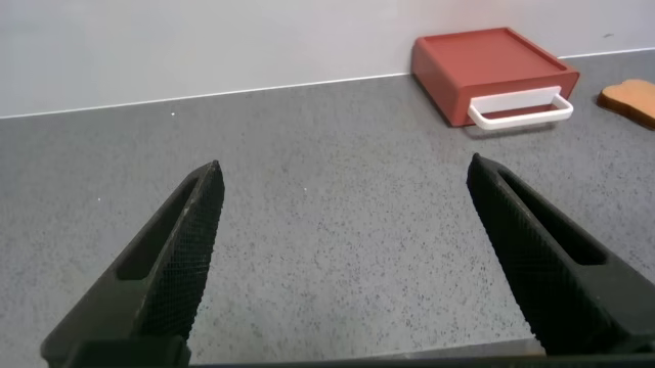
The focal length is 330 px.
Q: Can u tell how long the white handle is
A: 156 millimetres
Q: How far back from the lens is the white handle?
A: 531 millimetres
